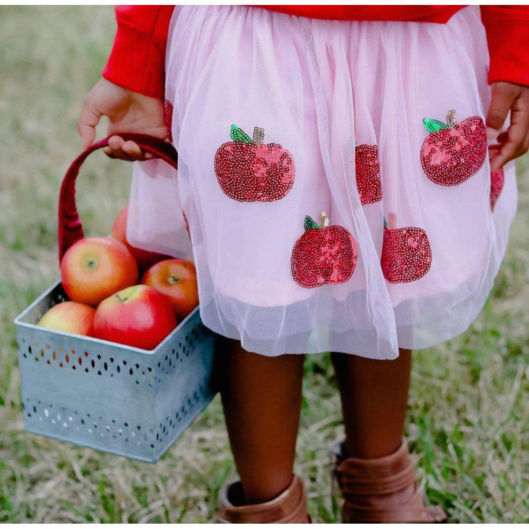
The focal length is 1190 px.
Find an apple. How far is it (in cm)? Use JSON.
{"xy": [135, 317], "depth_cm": 107.6}
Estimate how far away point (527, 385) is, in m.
1.407
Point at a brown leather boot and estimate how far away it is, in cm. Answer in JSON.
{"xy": [381, 489], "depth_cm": 120.2}
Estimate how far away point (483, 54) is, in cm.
107.5
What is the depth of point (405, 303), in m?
1.064
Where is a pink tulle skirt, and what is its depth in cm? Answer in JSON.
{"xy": [329, 177], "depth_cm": 100.3}
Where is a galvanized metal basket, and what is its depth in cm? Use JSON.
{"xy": [110, 370], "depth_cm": 106.2}
